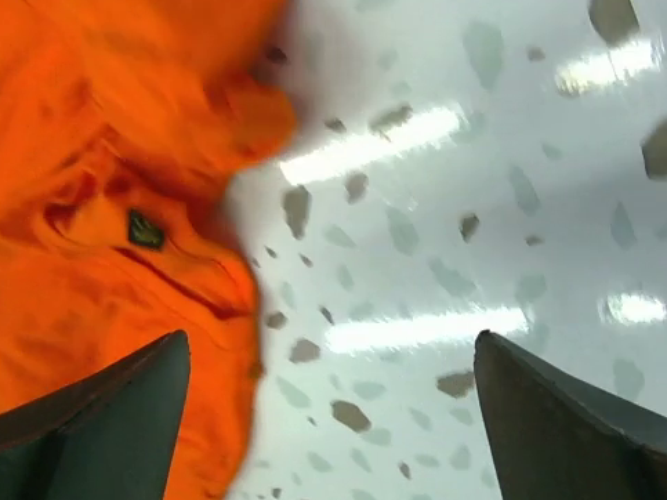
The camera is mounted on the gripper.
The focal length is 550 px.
gripper pushed 7 centimetres where it points... still short of the orange cloth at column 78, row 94?
[1] Yes [2] No
-> [1]
Gripper needs to go left or right to reach the orange cloth?
[1] right [2] left
-> [2]
